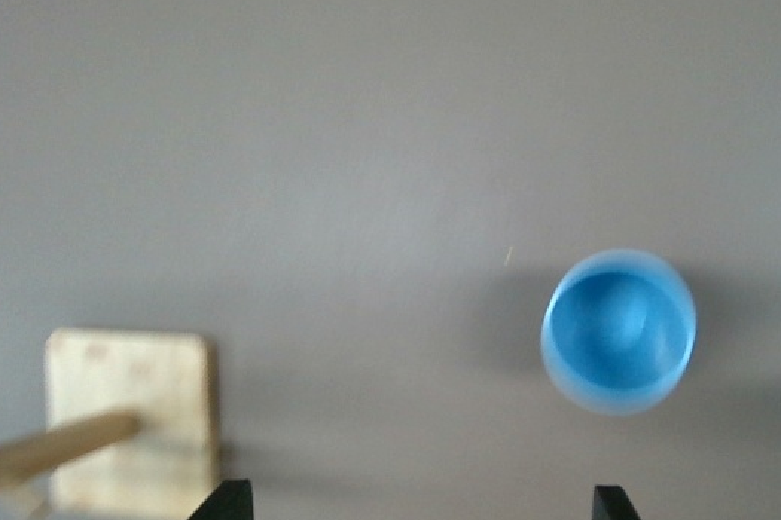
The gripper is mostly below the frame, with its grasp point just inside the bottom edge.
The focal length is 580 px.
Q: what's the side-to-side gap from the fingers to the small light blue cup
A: Right: 12.2 cm
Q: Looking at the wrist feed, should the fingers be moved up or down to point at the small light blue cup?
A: Up
